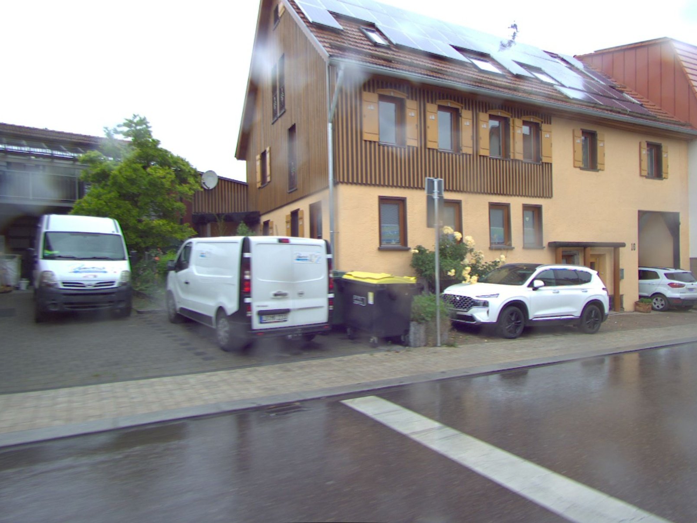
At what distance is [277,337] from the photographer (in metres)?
7.51

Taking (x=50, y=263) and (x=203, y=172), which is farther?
(x=203, y=172)

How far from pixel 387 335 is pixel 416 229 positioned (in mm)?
4360

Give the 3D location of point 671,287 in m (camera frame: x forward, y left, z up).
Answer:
(16.88, -12.43, -0.97)

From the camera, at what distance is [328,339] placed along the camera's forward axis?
27.5 ft

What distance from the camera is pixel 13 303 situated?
11.1 metres

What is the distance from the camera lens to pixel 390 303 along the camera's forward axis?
8.10 m

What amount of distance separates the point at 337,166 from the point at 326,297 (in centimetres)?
445

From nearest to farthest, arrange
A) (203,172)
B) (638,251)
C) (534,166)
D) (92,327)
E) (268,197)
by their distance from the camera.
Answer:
(92,327) < (534,166) < (268,197) < (203,172) < (638,251)

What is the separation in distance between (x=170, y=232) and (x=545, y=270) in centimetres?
1211

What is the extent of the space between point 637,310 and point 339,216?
11792 millimetres

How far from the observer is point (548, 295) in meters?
10.3

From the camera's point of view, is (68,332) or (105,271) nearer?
(68,332)

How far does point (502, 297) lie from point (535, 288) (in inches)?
43.2

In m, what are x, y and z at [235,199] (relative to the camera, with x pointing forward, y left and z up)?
(18.98, 5.07, 2.65)

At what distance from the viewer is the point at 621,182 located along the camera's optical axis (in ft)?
55.0

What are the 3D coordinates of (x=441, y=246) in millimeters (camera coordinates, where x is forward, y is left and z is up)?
(11746, -2529, 406)

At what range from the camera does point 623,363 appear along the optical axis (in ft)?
54.8

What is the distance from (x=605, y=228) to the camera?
53.4 ft

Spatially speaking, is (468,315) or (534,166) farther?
(534,166)

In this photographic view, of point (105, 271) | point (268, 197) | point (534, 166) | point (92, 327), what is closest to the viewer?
point (92, 327)

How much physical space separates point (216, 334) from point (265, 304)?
1.21 m

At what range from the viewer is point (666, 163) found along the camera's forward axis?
18.1 meters
